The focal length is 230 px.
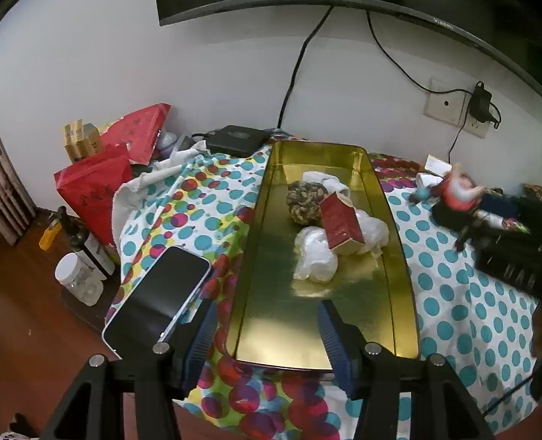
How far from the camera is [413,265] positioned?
0.253 meters

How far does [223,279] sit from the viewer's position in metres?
0.243

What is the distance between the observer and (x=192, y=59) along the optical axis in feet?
1.350

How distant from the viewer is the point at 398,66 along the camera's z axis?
0.322 m

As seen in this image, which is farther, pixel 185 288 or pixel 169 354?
pixel 185 288

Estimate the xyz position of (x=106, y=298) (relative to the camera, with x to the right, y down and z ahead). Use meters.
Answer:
(-0.360, 0.162, 0.384)

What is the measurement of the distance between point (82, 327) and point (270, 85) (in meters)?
0.673

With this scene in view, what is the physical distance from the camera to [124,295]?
23.2cm

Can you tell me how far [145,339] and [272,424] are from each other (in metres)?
0.152

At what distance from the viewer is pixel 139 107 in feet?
1.696

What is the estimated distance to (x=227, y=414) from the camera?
0.144 meters

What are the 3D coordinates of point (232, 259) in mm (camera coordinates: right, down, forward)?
(-45, 45, 262)

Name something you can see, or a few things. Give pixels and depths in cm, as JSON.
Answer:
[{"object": "phone", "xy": [158, 294], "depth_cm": 22.6}, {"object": "gold tray", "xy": [401, 283], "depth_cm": 19.3}, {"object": "dotted cloth", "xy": [458, 301], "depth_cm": 20.6}, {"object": "red box", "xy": [340, 223], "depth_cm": 22.7}]

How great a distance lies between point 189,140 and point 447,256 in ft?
1.896

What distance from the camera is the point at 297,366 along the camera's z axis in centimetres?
17.8

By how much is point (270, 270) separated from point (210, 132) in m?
0.425

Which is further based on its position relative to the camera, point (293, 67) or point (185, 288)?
point (293, 67)

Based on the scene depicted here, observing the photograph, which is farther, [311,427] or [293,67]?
[293,67]
